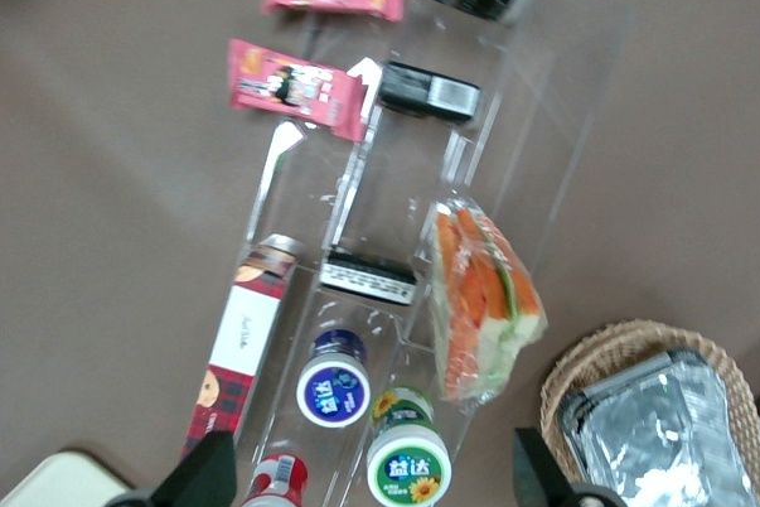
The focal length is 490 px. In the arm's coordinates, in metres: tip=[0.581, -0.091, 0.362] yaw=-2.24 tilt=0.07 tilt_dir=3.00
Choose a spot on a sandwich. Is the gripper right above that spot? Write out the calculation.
Sandwich: at (482, 302)
Going straight down, the gripper lands at: (386, 278)
Gap right in the image ≈ 0.056 m
Gap up in the image ≈ 0.006 m, ignoring height (the point only appears below the landing spot because of the viewpoint)
Image right, in the arm's axes = (cos(yaw), sin(yaw)) = (cos(-2.24), sin(-2.24)) = (-0.620, -0.784)
Image up, in the arm's axes = (-sin(yaw), cos(yaw)) = (0.784, -0.620)
Move = gap right * image right + gap up * image up = 0.056 * (-0.620, -0.784) + 0.006 * (0.784, -0.620) = (-0.030, -0.048) m
New position = tip + move = (0.581, -0.091) + (-0.030, -0.048) = (0.551, -0.139) m
Distance to move = sqrt((-0.030)^2 + (-0.048)^2) = 0.057 m
Lined up (within 0.02 m)? 0.057 >= 0.02, so no
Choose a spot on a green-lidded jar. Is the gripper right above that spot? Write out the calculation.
Green-lidded jar: at (408, 463)
Going straight down, the gripper lands at: (386, 278)
Gap right in the image ≈ 0.013 m
Gap up in the image ≈ -0.103 m
Image right, in the arm's axes = (cos(yaw), sin(yaw)) = (cos(-2.24), sin(-2.24)) = (-0.620, -0.784)
Image up, in the arm's axes = (-sin(yaw), cos(yaw)) = (0.784, -0.620)
Move = gap right * image right + gap up * image up = 0.013 * (-0.620, -0.784) + (-0.103) * (0.784, -0.620) = (-0.089, 0.054) m
New position = tip + move = (0.581, -0.091) + (-0.089, 0.054) = (0.492, -0.037) m
Distance to move = sqrt((-0.089)^2 + 0.054^2) = 0.104 m
Lined up (within 0.02 m)? 0.104 >= 0.02, so no
